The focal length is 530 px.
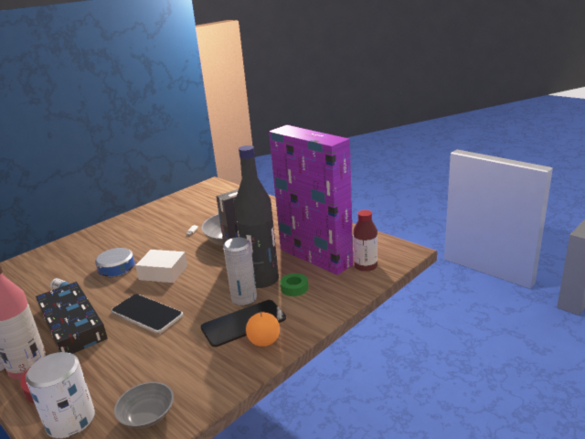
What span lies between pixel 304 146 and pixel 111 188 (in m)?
0.677

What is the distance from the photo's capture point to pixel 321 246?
3.778 ft

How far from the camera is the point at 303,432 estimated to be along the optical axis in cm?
158.0

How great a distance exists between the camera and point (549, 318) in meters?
1.964

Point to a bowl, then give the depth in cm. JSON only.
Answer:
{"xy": [143, 404], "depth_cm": 84.3}

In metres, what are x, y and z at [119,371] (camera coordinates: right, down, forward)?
(-0.303, 0.266, 0.923)

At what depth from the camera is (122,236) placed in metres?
1.397

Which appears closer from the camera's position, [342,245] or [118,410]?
[118,410]

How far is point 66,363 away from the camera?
0.785 m

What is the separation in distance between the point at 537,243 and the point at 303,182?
133.0cm

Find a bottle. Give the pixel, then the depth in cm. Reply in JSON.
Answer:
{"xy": [256, 220], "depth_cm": 105.6}

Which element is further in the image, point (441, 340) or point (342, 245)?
point (441, 340)

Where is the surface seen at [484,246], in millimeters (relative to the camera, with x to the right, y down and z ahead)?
(806, 113, 2210)

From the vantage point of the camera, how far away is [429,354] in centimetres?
184.1

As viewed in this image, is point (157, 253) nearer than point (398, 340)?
Yes

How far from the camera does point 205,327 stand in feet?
3.292

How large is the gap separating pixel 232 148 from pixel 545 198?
4.302 ft

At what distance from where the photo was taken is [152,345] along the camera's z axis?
982mm

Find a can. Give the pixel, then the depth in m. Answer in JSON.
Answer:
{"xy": [240, 271], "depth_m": 1.032}

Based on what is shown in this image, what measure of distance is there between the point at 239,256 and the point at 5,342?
42.5 centimetres
